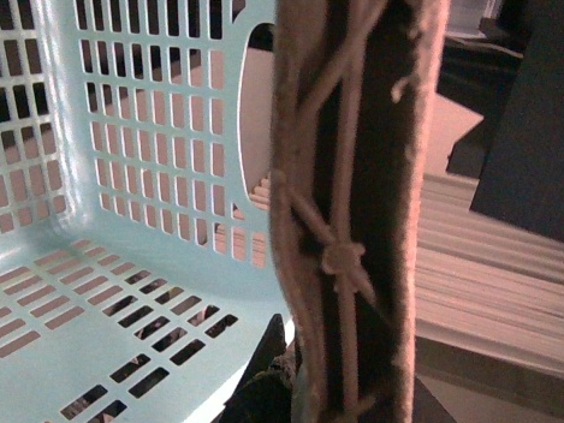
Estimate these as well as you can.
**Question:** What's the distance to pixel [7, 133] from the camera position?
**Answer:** Around 32.1 centimeters.

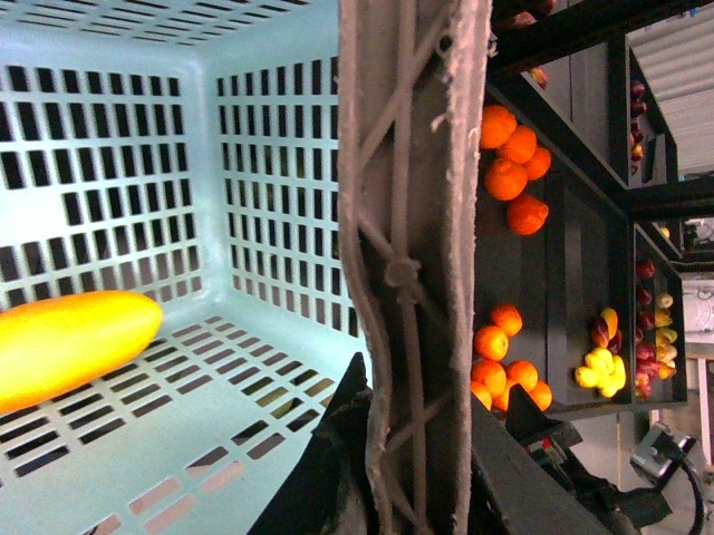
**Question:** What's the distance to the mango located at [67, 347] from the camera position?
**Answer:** Around 24.6 centimeters.

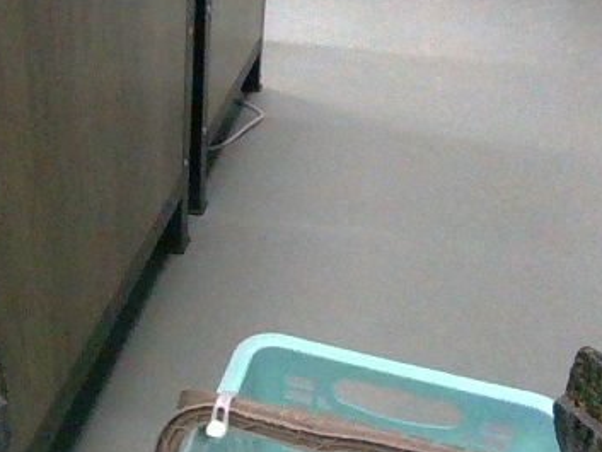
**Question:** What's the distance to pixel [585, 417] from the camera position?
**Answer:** Around 9.8 centimeters.

